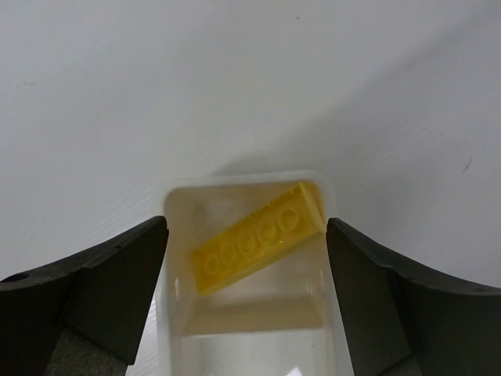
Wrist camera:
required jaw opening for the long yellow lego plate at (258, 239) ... 1.2 inches
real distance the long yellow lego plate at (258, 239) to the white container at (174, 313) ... 2.5 inches
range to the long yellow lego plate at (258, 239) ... 6.9 inches
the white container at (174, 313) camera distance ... 6.8 inches
